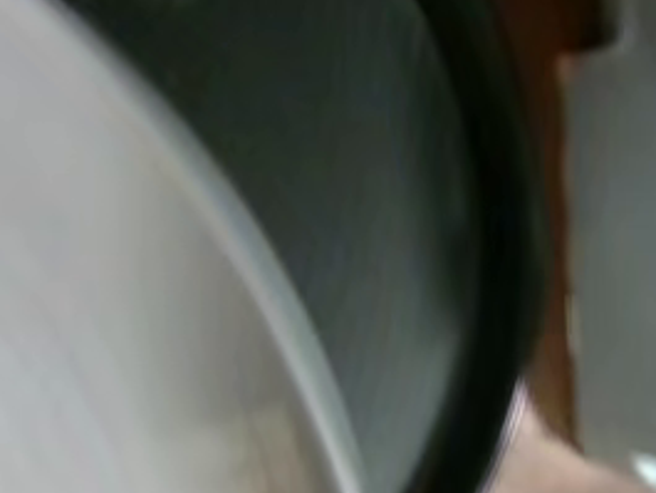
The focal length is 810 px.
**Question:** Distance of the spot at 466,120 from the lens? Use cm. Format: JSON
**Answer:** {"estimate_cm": 29.3}

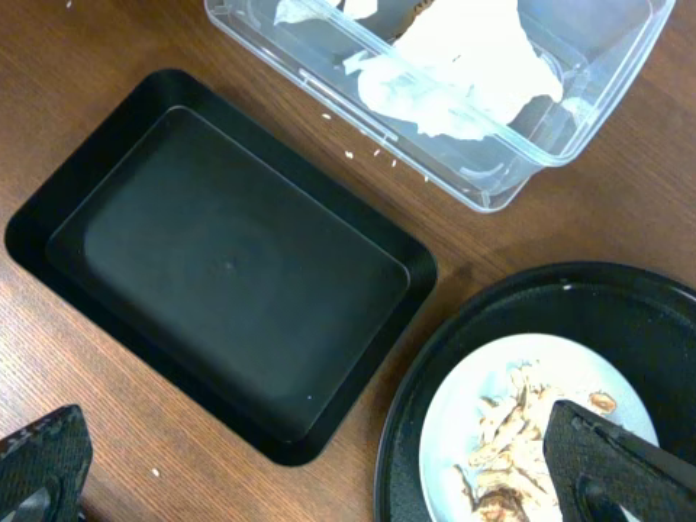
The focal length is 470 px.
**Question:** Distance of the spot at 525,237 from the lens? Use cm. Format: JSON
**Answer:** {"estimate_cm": 41.4}

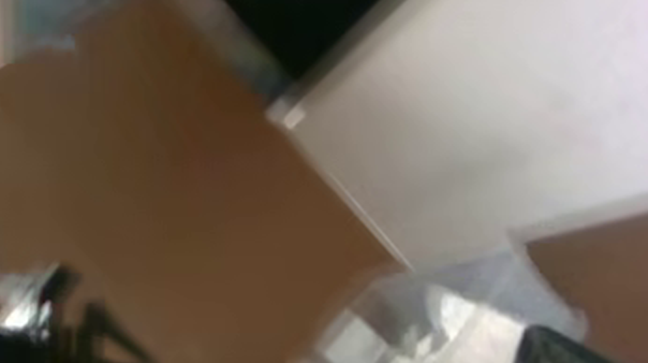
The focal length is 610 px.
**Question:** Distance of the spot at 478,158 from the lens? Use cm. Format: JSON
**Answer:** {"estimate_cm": 92.7}

